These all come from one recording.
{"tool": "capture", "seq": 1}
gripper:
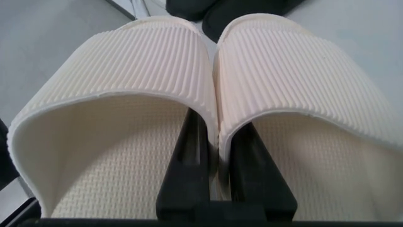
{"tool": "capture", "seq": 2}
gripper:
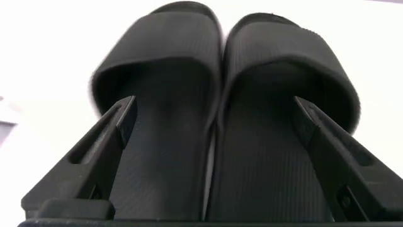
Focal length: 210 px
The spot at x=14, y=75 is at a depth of 13.7 inches.
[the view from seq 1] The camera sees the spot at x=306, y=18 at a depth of 12.3 inches.
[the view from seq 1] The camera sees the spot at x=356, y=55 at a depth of 10.7 inches.
